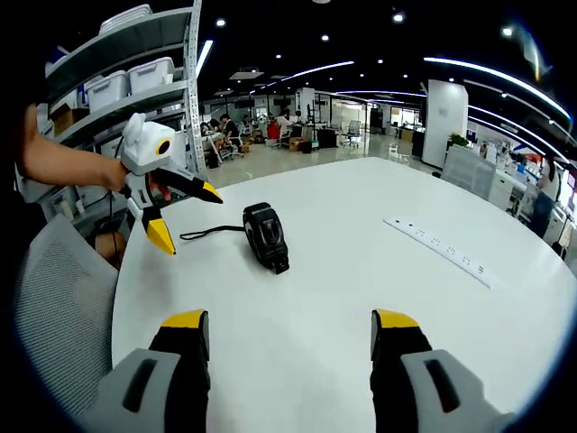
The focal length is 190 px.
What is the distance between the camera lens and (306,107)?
526.3cm

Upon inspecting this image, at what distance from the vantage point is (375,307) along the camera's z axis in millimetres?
219

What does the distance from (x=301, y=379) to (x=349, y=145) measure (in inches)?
220.88

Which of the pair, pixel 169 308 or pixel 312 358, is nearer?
pixel 312 358

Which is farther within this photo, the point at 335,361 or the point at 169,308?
the point at 169,308

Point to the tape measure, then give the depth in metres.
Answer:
[267, 235], 0.270 metres

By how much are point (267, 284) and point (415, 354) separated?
0.773 ft

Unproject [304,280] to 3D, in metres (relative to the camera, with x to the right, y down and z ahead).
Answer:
(0.018, 0.084, 0.269)

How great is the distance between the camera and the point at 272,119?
16.851ft

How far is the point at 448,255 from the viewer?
28.0 cm

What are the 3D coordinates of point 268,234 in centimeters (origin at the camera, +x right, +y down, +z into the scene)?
(-3.4, 1.7, 27.1)

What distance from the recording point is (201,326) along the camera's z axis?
67 millimetres

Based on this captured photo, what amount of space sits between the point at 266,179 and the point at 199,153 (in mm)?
553

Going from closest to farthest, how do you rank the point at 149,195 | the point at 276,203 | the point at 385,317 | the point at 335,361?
the point at 385,317 → the point at 335,361 → the point at 149,195 → the point at 276,203

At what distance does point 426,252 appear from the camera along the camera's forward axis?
29.8 centimetres

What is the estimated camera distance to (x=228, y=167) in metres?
3.68

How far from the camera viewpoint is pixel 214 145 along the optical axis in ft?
12.29

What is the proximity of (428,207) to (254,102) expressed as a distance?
6.47 m
